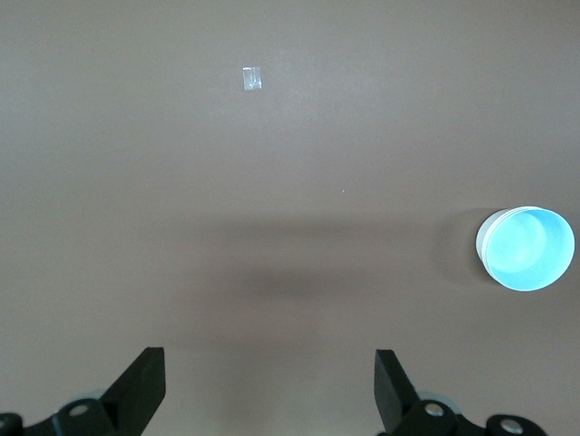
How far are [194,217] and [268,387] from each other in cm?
32.0

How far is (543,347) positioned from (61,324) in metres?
0.811

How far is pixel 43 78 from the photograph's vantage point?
0.520m

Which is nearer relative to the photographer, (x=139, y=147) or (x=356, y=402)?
(x=139, y=147)

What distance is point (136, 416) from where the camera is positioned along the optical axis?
12.3cm

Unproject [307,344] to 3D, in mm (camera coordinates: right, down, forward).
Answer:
(30, 210, 592)

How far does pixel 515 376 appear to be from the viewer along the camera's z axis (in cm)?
59.4

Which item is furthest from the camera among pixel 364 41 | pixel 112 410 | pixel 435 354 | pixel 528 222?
pixel 435 354

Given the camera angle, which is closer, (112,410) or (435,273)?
(112,410)

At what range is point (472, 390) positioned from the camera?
0.601 m

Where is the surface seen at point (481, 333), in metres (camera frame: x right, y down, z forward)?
(0.317, 0.190, 0.579)

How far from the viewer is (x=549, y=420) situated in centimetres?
60.8

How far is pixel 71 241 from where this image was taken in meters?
0.571

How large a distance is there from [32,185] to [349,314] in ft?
1.769

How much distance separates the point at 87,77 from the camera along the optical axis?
0.518m

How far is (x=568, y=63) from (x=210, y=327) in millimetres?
662

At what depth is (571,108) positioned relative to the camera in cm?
50.1
